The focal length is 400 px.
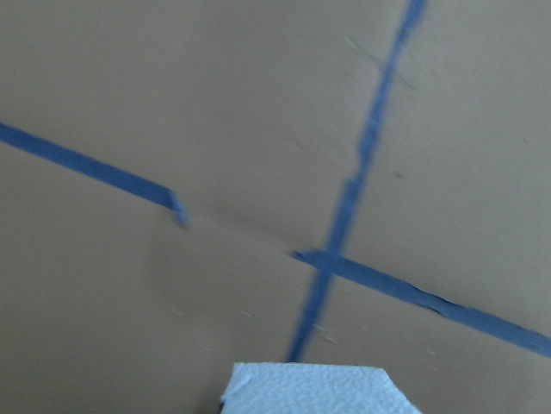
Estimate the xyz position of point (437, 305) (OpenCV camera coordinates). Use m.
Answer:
(0.084, 0.052, 0.208)

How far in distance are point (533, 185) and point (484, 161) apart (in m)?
0.03

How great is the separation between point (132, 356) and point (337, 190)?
0.450 feet

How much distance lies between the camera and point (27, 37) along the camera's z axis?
0.22 meters

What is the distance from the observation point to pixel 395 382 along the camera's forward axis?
0.666 feet

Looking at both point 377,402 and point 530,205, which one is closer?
point 377,402

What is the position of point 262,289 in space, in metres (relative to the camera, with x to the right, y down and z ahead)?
(-0.008, 0.044, 0.208)

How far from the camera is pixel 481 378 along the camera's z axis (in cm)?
20.3

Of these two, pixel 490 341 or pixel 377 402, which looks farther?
pixel 490 341

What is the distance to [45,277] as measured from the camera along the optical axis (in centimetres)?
20.8

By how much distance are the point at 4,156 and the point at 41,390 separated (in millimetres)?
125

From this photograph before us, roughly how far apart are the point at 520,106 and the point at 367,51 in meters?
0.09

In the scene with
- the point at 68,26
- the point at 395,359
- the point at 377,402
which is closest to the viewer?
the point at 377,402

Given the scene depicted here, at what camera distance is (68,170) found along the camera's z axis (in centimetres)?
21.5

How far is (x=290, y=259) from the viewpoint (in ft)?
0.69

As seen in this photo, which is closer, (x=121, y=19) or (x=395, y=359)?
(x=395, y=359)

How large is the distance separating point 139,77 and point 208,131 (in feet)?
0.16

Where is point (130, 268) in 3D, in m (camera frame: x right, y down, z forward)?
(-0.077, 0.033, 0.209)

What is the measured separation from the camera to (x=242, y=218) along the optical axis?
21.3 centimetres

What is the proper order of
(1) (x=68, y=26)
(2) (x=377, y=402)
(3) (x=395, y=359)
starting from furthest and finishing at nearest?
(1) (x=68, y=26) > (3) (x=395, y=359) > (2) (x=377, y=402)

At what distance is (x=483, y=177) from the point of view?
0.710 ft

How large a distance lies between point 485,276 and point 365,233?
6.7 cm

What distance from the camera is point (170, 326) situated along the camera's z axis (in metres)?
0.20
